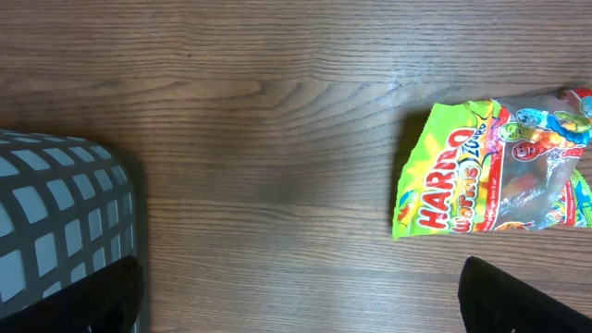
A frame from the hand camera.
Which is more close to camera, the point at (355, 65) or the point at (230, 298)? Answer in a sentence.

That's the point at (355, 65).

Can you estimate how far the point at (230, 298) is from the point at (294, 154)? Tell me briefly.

Straight line: 0.183 meters.

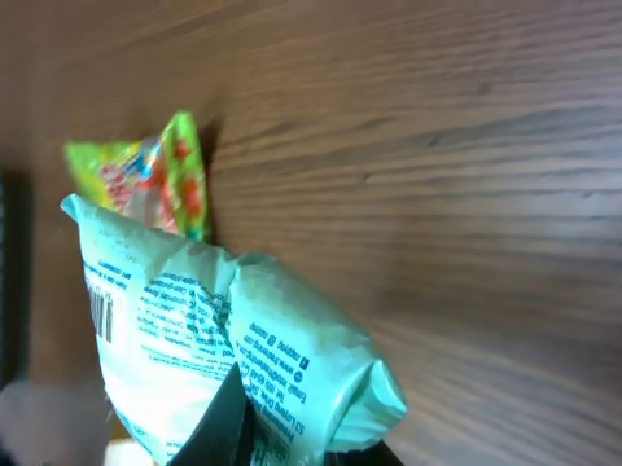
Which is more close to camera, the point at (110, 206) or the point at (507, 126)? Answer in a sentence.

That's the point at (507, 126).

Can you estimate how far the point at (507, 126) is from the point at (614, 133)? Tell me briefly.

Straight line: 0.042 meters.

